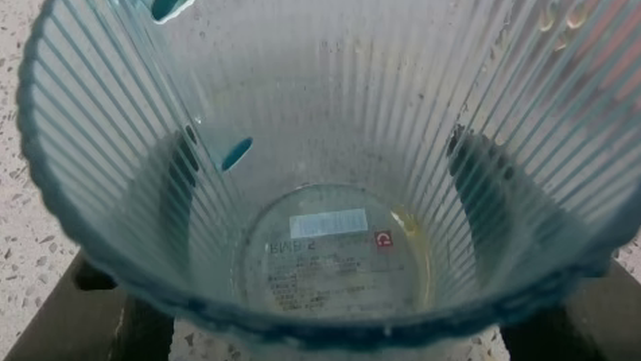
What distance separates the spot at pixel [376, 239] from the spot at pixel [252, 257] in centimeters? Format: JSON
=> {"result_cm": 4.1}
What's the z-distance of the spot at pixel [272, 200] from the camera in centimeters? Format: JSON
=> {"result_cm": 15.2}
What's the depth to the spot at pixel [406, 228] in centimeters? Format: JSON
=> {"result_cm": 14.7}
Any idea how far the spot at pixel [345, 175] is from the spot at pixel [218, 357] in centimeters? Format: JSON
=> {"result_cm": 7.3}
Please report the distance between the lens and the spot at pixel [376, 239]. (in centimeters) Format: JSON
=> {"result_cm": 14.6}
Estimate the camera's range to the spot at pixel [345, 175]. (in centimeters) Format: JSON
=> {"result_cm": 15.4}
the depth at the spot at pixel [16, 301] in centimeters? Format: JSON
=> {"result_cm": 14.3}
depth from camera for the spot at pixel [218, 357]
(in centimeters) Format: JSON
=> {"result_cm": 13.8}
